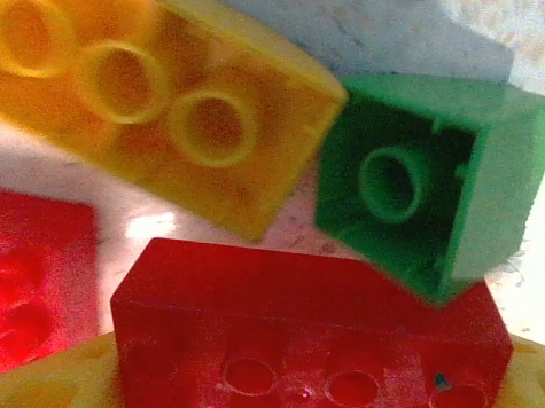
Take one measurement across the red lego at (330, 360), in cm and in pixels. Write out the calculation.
Actual size ~ 6.2 cm
Endpoints: (116, 337), (501, 380)
Size in the image = sqrt((501 - 116)**2 + (380 - 337)**2) = 387 px
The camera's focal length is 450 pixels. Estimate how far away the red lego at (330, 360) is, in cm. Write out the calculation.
Distance = focal length * actual size / size in the image = 450 * 6.2 / 387 = 7.2 cm
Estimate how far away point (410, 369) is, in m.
0.07
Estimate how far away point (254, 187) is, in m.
0.08
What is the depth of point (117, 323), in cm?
7.2
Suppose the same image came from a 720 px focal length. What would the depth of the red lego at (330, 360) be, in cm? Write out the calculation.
Distance = focal length * actual size / size in the image = 720 * 6.2 / 387 = 11.5 cm
